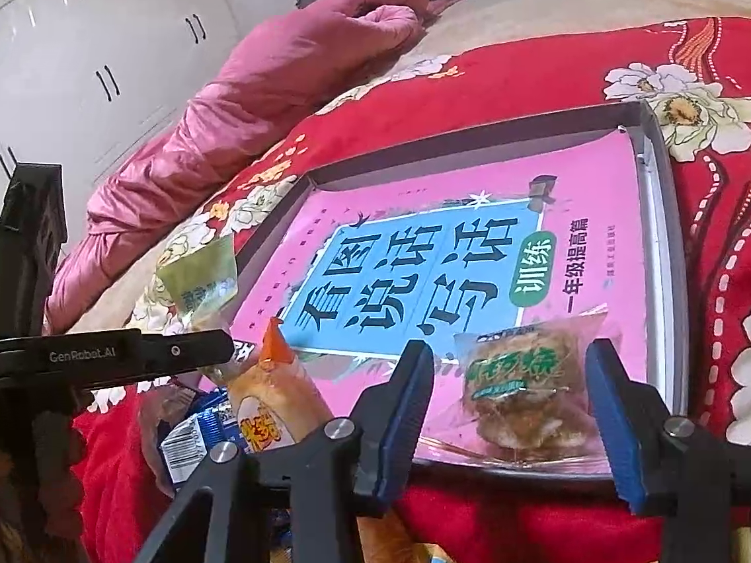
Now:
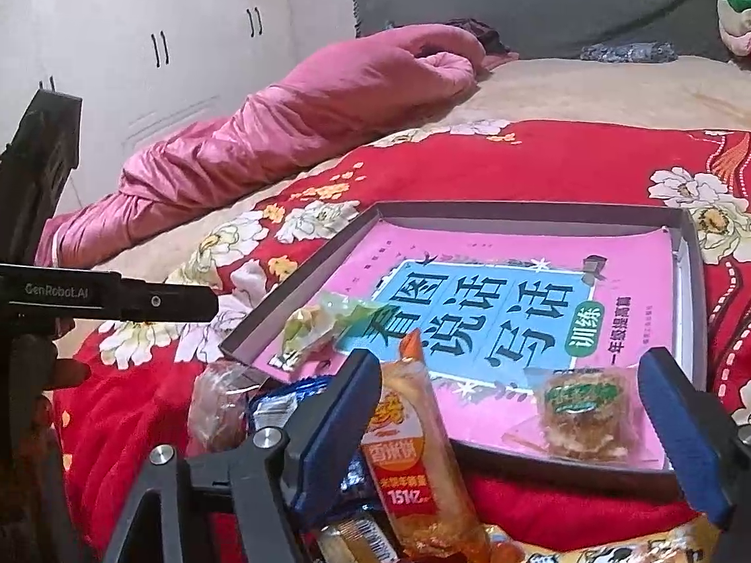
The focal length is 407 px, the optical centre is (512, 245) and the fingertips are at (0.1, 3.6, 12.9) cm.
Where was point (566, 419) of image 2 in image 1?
[488, 407]
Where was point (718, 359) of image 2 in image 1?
[708, 284]
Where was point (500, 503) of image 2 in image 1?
[433, 519]
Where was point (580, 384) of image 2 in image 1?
[506, 355]
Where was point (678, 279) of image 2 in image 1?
[648, 188]
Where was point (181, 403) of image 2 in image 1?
[139, 436]
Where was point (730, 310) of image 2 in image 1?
[716, 216]
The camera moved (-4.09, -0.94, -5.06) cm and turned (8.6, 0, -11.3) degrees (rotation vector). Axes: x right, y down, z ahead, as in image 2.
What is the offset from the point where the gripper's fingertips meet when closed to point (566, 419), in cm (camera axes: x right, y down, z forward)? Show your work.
Match in image 1: (488, 407)
Lens distortion: small
Without the rotation = (488, 407) rotated by (-8.6, 0, 11.3) degrees = (446, 474)
Shift in x = 446 - 566 = -120 px
Pixels from centre = 446 - 512 = -66 px
Depth = (focal length · move right - pixels from centre · move ahead) / shift = (407 · (-4.09) - (-66) · (-5.06)) / (-120) = (-1664.63 - 333.96) / (-120) = -1998.59 / (-120) = 16.7 cm
Right of the camera ≈ 2.4 cm
Down from the camera ≈ 7.6 cm
From the fingertips = (right, down, depth) - fingertips = (2.4, 7.6, 16.7) - (0.1, 3.6, 12.9) = (2.3, 4.0, 3.8) cm
Between the fingers? no
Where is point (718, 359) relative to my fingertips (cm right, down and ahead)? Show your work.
Match in image 1: (708, 284)
Lens distortion: too large to triangulate
Depth by eye ≈ 19.6 cm
Right of the camera ≈ 11.3 cm
Down from the camera ≈ 6.3 cm
From the fingertips = (right, down, depth) - fingertips = (11.3, 6.3, 19.6) - (0.1, 3.6, 12.9) = (11.2, 2.7, 6.7) cm
Between the fingers? no
